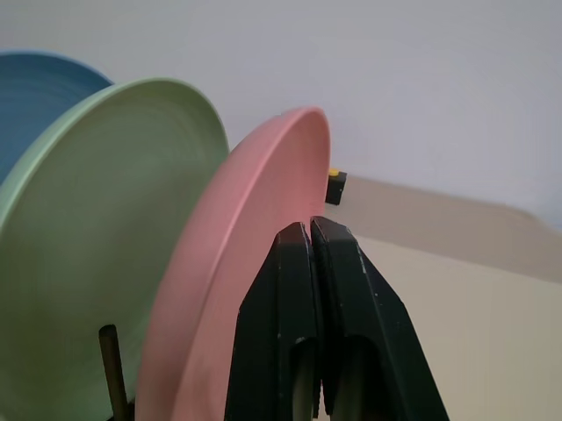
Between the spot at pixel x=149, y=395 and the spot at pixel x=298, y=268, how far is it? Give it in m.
0.053 m.

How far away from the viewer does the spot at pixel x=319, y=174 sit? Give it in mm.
217 mm.

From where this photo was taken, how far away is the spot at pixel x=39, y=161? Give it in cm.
10.8 cm.

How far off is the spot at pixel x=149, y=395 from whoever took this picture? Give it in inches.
3.4 in.

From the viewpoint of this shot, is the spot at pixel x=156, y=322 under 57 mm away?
No.

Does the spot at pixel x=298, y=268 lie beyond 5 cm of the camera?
Yes.

